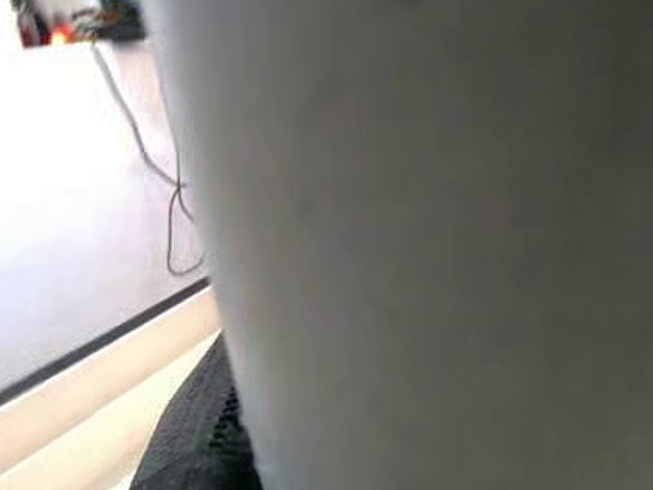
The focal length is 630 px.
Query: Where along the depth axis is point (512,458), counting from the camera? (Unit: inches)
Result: About 2 in.
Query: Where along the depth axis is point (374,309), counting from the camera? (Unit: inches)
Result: About 2 in.
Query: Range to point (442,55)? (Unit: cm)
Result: About 4 cm.
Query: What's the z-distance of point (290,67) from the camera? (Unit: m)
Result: About 0.04 m.
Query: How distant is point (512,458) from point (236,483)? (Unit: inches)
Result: About 1 in.
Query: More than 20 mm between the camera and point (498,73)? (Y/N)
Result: Y.
